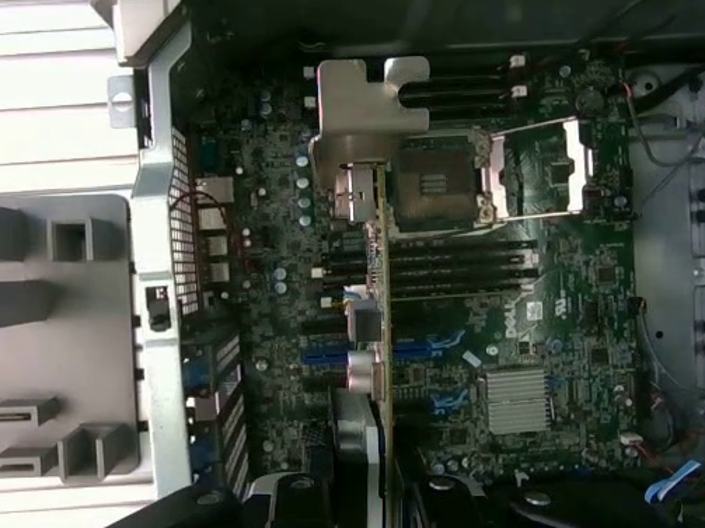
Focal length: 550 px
(1) Let me know the depth of point (601, 315). (in metres)
Solution: 0.402
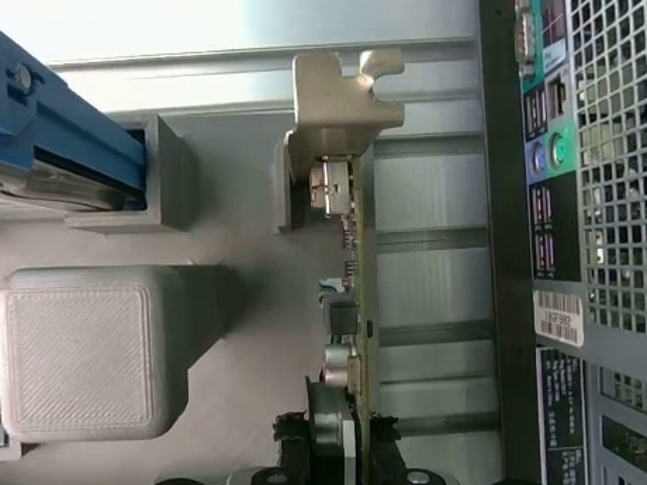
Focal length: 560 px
(2) Let me know the depth of the beige metal bracket near (339, 97). (in metres)
Solution: 0.129
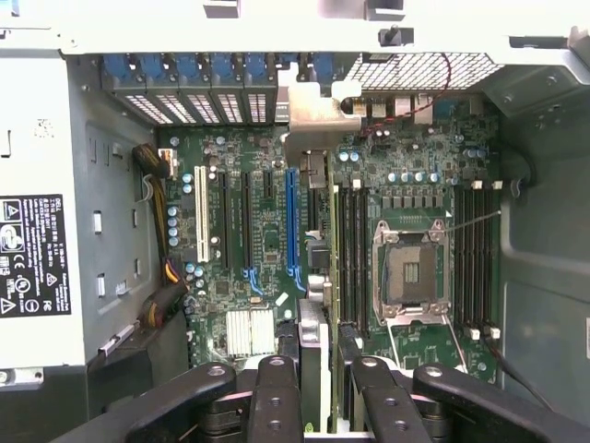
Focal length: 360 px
(3) Let me know the depth of point (46, 328). (in metres)
Solution: 0.192
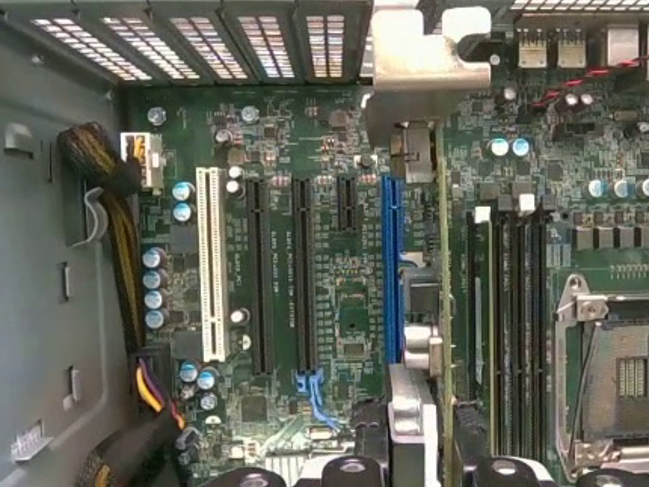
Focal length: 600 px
(4) Let me know the depth of point (178, 183). (in metres)
Solution: 0.276
